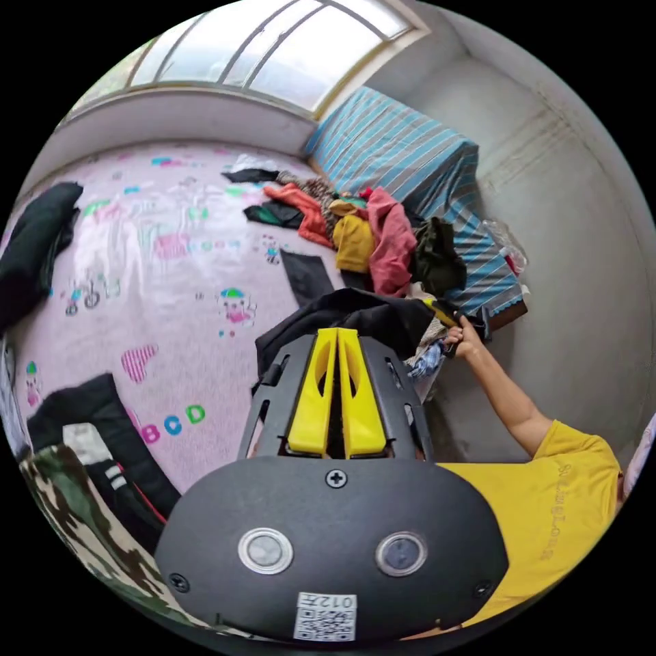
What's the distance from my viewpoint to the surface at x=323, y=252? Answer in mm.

roughly 925 mm

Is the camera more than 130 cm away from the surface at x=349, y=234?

no

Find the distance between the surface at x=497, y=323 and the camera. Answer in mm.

roughly 1019 mm

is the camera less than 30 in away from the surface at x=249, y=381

yes

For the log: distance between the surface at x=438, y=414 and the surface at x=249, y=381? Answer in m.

roughly 2.629 m

